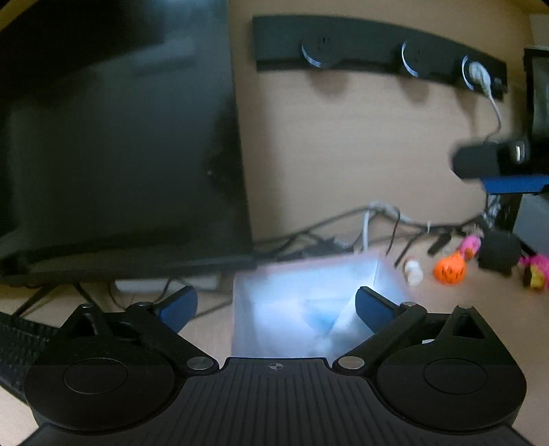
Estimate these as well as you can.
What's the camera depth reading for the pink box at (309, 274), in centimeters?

Estimated at 32.6 cm.

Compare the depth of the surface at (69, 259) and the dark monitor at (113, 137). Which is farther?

I think the surface at (69, 259).

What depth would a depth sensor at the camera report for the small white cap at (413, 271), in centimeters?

Roughly 35.1 cm from the viewpoint.

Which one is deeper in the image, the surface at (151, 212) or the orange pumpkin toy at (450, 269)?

Farther: the orange pumpkin toy at (450, 269)

